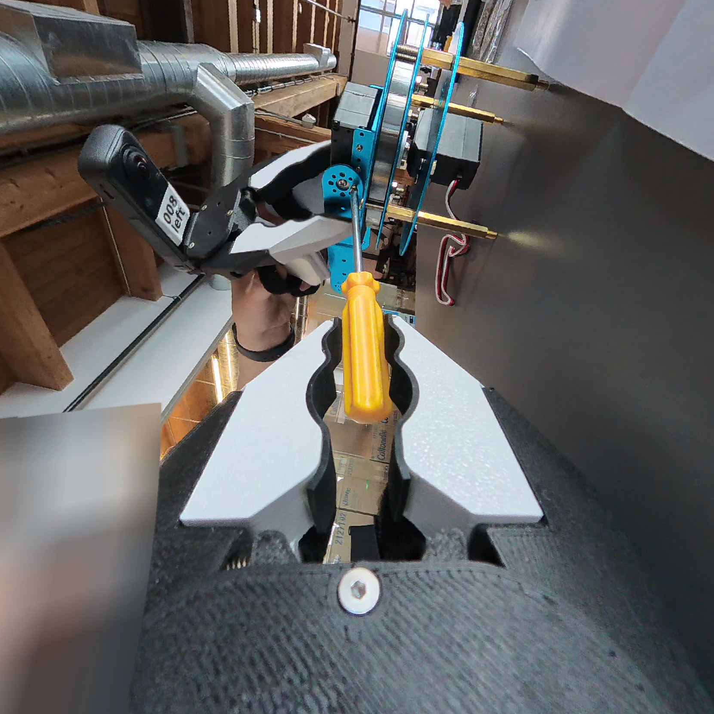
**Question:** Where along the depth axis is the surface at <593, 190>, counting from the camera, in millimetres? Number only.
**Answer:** 106

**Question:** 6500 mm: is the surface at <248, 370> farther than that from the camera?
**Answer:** no

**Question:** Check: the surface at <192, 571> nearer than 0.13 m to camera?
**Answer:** yes

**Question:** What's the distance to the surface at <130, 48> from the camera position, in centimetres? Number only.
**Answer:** 193.5

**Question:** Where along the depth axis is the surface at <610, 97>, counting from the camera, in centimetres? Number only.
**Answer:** 10.2

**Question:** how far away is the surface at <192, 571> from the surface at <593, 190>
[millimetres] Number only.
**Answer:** 141

